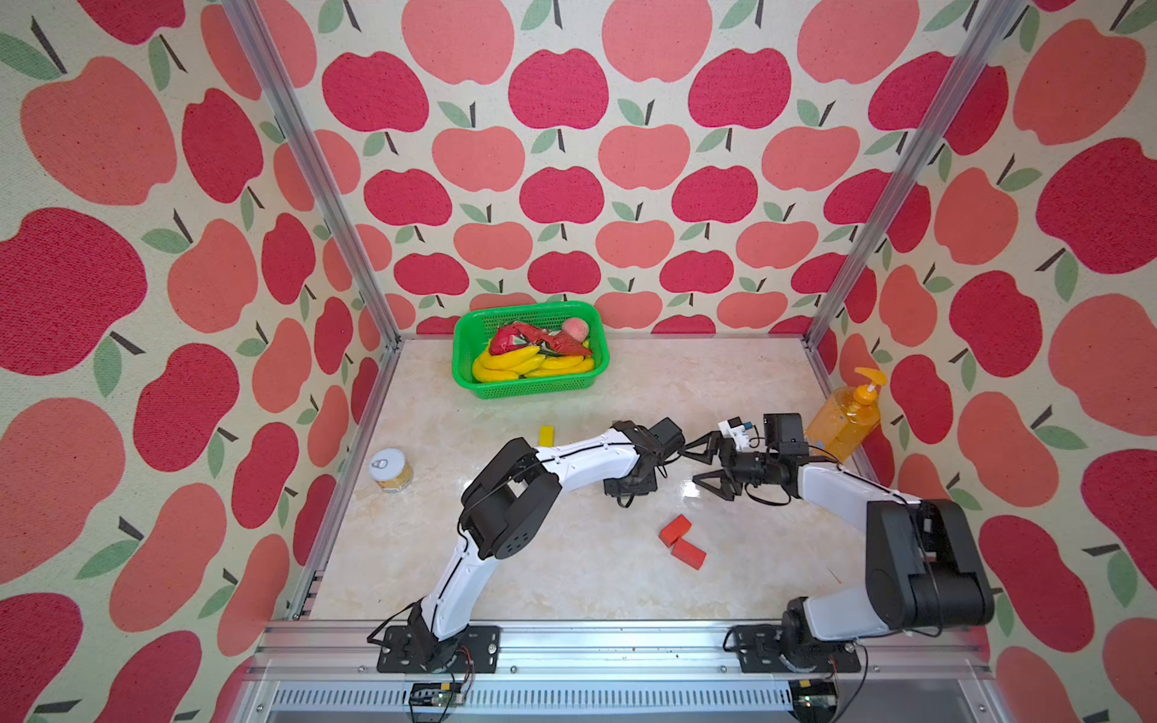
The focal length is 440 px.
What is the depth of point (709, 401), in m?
1.101
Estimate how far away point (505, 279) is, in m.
1.137
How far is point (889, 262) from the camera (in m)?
0.970
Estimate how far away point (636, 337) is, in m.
1.253
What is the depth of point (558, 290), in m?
1.182
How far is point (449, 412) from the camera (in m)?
1.078
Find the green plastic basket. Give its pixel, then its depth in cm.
(475, 326), 115.3 cm
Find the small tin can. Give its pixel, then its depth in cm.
(389, 467), 91.8 cm
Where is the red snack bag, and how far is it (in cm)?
(519, 336), 109.9 cm
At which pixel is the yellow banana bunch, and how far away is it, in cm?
(517, 364), 106.4 cm
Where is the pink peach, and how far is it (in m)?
(578, 327), 1.156 m
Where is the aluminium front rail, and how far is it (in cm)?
(921, 681), 77.7 cm
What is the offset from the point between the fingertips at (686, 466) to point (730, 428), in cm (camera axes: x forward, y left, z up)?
-0.1, -8.8, 7.6
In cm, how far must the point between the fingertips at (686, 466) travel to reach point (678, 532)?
13.1
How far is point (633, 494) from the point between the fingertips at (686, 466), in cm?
14.1
